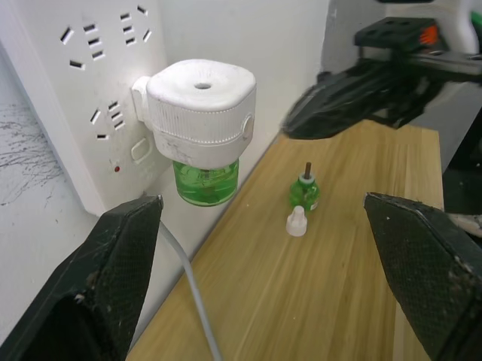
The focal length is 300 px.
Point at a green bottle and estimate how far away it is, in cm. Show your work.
Position in the image: (204, 180)
Endpoints: (176, 184), (237, 182)
Span in the image = √((237 − 176)² + (184 − 182)²) = 61 px
Physical span ≈ 4.2 cm
Depth = focal length × physical span ÷ span in the image = 300 × 4.2 ÷ 61 = 20.7 cm
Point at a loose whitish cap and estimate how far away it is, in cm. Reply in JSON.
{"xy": [297, 222], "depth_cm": 38.8}
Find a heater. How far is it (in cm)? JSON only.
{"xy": [201, 101], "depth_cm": 15.1}
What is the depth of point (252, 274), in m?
0.356
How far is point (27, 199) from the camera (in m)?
0.171
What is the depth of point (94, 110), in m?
0.157
